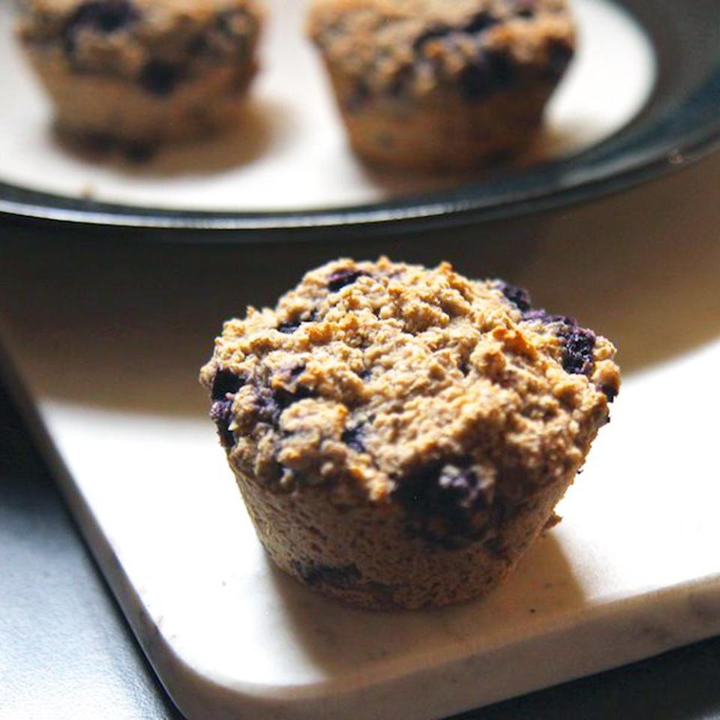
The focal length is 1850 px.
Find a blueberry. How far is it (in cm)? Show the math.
Location: (447, 502)
Edge pixels: (406, 510), (494, 492)
Size in pixels = √((494 − 406)² + (510 − 492)²) = 90 px
Physical size ≈ 1.5 cm
Distance from the camera = focal length × physical size ÷ size in pixels = 1850 × 1.5 ÷ 90 = 30.8 cm
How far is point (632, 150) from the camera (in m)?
0.418
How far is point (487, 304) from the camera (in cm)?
34.5
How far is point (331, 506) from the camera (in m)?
0.308
